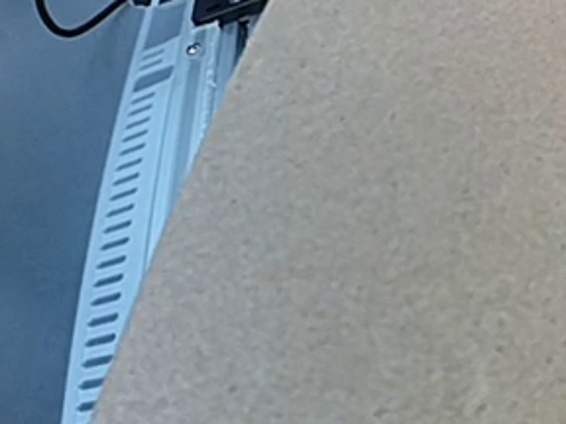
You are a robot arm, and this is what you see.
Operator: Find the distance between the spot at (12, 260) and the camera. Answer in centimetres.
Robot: 37.3 centimetres.
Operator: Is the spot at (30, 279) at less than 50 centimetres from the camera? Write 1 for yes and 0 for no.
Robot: 1
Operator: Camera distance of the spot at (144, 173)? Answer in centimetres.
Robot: 36.4 centimetres.
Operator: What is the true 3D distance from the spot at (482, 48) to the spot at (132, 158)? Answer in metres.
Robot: 0.313 metres.
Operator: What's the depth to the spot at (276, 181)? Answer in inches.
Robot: 2.9 inches.
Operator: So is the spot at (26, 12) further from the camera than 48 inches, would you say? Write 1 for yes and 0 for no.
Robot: 0
